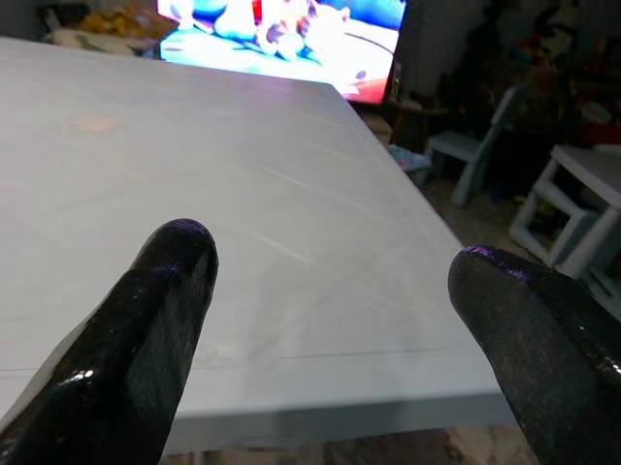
**How far back from the lens is point (x=277, y=363), in inches? Number only.**
10.0

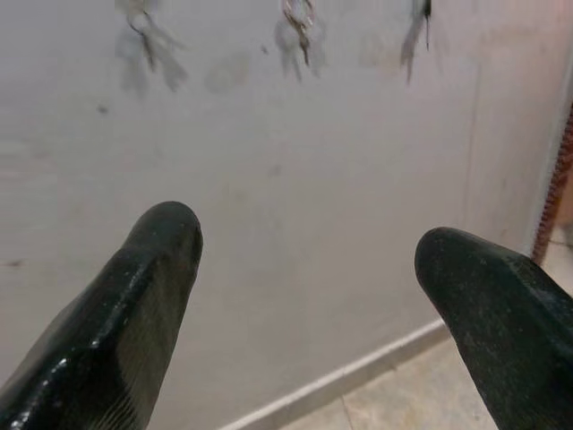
**How far back from the lens is point (x=249, y=186), in inches? Number only.**
24.8

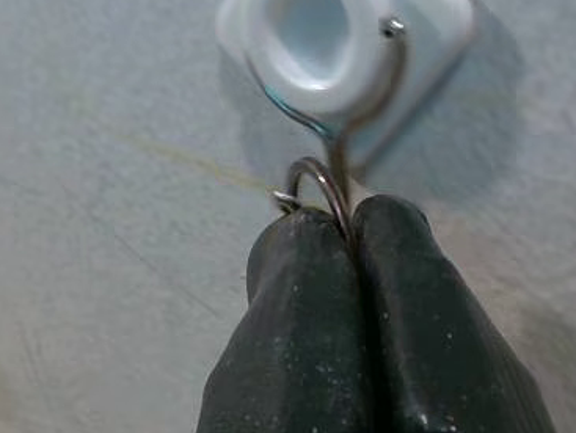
**How far back from the lens is point (x=416, y=113), in inches? Number only.**
4.2

